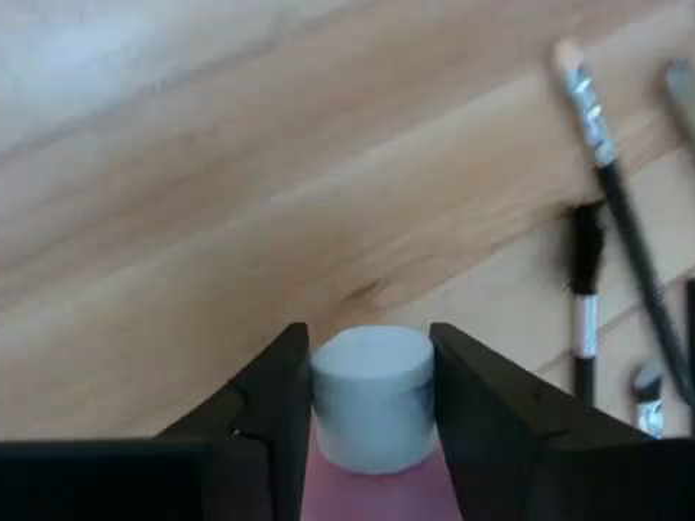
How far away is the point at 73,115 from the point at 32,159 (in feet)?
0.04

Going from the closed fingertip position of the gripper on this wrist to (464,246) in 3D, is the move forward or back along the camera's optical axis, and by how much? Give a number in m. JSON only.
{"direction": "forward", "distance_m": 0.028}

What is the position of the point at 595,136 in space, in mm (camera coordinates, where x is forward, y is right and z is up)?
(146, 76, 38)

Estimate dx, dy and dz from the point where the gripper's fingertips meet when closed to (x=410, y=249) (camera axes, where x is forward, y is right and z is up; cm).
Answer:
(2.2, 1.1, 2.3)

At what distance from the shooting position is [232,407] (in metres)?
0.07

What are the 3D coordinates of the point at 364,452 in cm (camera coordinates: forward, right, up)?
(9.5, 0.3, -3.9)

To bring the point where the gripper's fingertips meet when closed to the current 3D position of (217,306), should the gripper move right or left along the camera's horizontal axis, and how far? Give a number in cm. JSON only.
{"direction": "left", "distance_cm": 3.8}

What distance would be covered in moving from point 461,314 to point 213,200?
78 mm

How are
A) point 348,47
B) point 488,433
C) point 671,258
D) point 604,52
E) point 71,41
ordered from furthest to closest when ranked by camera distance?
1. point 671,258
2. point 604,52
3. point 348,47
4. point 71,41
5. point 488,433

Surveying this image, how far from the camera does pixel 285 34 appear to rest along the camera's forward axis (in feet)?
0.36

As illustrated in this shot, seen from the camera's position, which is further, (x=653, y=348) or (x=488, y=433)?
(x=653, y=348)

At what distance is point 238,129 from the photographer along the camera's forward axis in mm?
110

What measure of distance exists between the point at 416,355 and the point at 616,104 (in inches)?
4.41

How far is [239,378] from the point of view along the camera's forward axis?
0.246ft

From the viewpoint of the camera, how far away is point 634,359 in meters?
0.17

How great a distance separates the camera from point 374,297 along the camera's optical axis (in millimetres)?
130

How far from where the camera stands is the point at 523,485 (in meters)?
0.07

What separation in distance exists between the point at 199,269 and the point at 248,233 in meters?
0.01

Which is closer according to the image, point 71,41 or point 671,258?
point 71,41

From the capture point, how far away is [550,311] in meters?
0.15

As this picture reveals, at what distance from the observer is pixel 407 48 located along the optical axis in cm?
12.2

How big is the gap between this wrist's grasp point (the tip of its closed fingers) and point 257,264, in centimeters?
3.6

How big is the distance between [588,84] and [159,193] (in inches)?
5.01

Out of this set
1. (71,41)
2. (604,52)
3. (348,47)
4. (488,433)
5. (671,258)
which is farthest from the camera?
(671,258)

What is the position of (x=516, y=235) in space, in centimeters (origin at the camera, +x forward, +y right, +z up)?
(14.4, 5.1, 0.8)

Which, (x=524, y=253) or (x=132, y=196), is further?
(x=524, y=253)
